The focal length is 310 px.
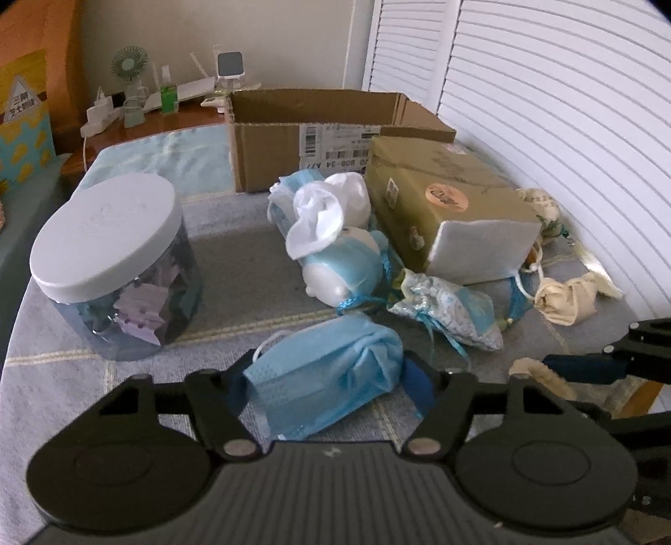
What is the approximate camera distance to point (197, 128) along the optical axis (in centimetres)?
39.0

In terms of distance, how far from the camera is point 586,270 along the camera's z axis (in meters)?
0.248

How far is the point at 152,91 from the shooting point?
689 mm

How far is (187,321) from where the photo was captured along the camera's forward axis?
0.175 m

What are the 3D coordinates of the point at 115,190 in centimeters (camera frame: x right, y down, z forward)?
(-13.1, -5.5, 15.0)

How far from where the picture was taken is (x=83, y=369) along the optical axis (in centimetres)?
14.2

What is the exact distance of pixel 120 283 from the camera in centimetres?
11.8

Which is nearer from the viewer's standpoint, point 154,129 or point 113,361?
point 113,361

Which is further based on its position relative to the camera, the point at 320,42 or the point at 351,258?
the point at 320,42

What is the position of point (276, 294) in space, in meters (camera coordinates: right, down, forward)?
(-0.036, 0.008, 0.198)

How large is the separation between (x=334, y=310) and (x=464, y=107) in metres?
0.469

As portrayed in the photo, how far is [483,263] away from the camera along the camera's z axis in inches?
8.00

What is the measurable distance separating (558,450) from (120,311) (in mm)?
177

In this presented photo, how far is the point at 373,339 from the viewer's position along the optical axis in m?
0.128

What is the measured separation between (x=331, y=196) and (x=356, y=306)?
63 mm

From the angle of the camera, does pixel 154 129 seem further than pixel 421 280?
Yes

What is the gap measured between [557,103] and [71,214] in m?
0.501

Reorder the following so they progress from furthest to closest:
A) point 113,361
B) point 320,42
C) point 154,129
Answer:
point 320,42 → point 154,129 → point 113,361

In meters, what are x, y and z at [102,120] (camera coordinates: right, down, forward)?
(-0.572, -0.404, 0.540)

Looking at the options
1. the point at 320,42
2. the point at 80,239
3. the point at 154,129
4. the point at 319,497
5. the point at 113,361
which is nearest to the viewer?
the point at 319,497

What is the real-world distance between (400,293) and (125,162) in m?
0.374

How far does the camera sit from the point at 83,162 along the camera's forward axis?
0.449 m

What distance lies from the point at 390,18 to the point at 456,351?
0.890m
